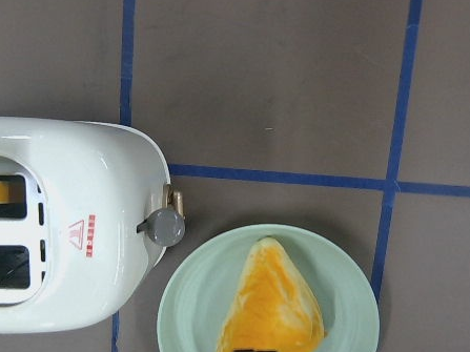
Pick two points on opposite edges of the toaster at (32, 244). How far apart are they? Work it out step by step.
Physical span ≈ 12.8 cm
Opposite edges: (32, 119), (32, 332)
Apparent span = 332 - 119 = 213 px
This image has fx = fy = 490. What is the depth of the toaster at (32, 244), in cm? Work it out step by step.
Depth = focal length * physical span / apparent span = 490 * 12.8 / 213 = 29.4 cm
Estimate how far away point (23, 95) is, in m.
0.43
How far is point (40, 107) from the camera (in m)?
0.43
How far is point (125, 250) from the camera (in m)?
0.28
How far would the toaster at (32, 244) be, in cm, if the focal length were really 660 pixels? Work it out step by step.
Depth = focal length * physical span / apparent span = 660 * 12.8 / 213 = 39.7 cm
